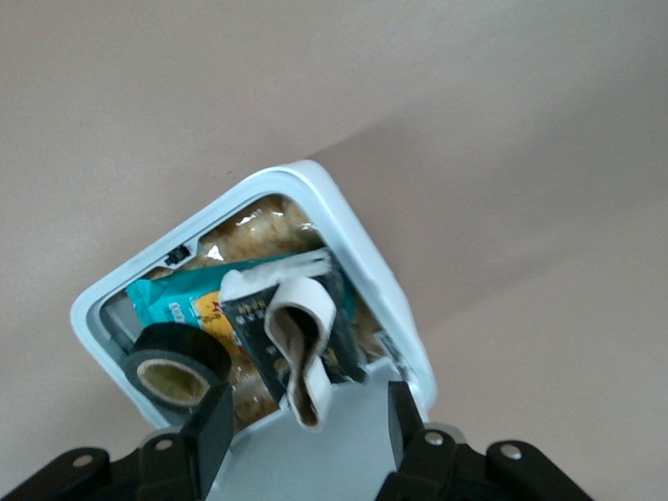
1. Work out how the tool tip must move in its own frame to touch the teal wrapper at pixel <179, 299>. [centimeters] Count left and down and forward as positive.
[+6.8, -3.2, +4.3]
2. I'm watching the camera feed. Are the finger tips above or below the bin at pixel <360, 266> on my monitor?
below
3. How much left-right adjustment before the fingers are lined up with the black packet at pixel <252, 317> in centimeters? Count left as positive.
+2.7
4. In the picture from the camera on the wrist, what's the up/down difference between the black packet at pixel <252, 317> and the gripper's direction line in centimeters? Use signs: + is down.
-2.8
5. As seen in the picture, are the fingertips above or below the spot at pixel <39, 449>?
above
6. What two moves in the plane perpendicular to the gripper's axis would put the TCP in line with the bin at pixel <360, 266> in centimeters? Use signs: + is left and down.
[-2.2, -5.0]
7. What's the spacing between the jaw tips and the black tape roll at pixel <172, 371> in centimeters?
8.9
